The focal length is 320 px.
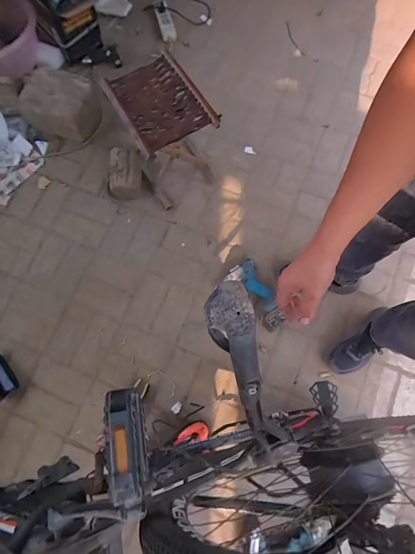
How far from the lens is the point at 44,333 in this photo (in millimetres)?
1042

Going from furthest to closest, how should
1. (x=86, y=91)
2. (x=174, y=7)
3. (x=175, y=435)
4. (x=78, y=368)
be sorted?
(x=174, y=7) → (x=86, y=91) → (x=78, y=368) → (x=175, y=435)

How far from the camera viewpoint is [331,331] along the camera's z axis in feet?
3.39

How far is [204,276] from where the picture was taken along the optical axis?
1.08 meters

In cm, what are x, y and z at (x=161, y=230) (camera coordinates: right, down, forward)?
(-16.0, -16.2, 111.8)

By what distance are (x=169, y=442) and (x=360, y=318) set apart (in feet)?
2.32

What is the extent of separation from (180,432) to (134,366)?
24.8cm

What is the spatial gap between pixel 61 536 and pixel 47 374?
2.327 feet

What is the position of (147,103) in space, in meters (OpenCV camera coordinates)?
(-0.172, -0.496, 0.931)

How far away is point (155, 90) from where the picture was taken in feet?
3.09

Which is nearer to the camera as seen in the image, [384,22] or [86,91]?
[86,91]

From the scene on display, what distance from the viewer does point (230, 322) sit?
255mm

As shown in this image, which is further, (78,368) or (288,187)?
(288,187)

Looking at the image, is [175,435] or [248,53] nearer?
[175,435]

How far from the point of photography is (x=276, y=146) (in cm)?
118.2

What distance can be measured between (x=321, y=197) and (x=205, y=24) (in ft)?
2.84

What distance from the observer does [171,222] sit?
1133 millimetres

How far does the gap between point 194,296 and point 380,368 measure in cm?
63.4

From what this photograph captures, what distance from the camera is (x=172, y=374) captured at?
1.00m

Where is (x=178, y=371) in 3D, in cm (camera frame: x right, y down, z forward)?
(-9.2, 30.2, 100.8)

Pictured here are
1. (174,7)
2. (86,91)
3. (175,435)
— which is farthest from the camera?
(174,7)

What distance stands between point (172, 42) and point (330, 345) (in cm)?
123.0

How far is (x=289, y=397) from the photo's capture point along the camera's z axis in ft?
3.20
